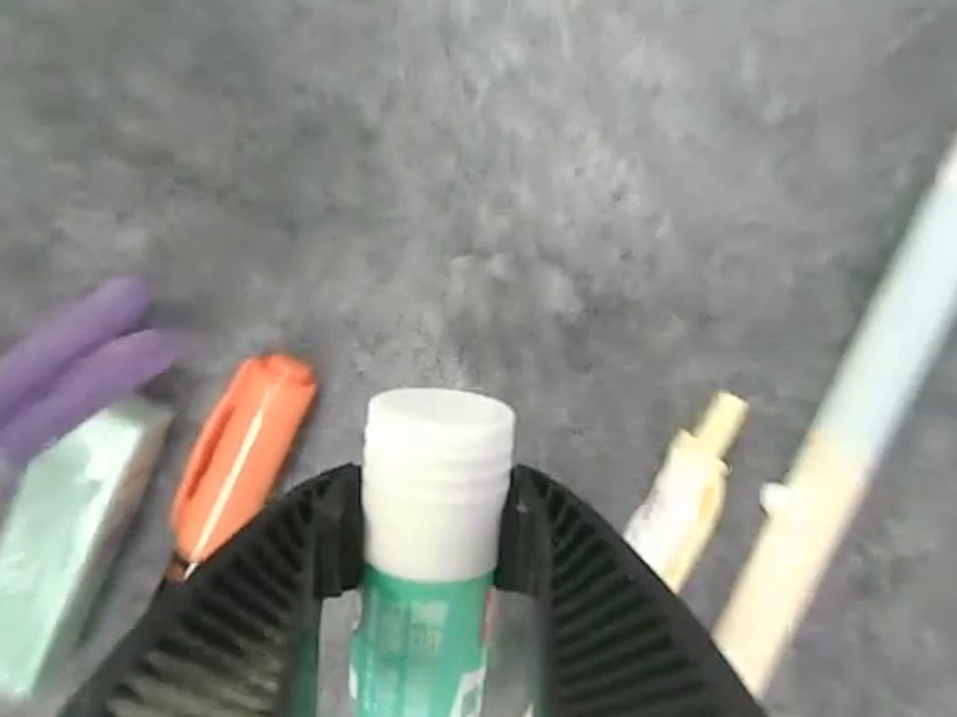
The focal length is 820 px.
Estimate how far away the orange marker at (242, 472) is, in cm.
14.9
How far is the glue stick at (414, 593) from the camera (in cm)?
12.0
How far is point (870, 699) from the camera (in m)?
0.172
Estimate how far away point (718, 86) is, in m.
0.149
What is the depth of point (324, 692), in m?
0.172
